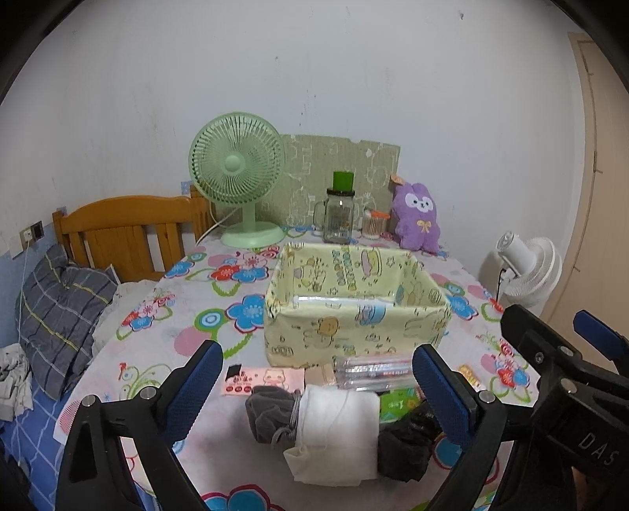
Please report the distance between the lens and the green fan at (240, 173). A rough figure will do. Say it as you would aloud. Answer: Four hundred fifty millimetres
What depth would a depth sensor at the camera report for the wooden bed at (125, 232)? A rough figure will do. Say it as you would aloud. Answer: Six hundred eighty-five millimetres
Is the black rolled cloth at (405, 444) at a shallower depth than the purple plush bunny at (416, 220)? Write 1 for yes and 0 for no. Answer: 1
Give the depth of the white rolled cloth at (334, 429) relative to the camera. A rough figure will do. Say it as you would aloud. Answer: One hundred sixty-five millimetres
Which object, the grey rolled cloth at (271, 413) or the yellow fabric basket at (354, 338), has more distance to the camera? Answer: The yellow fabric basket
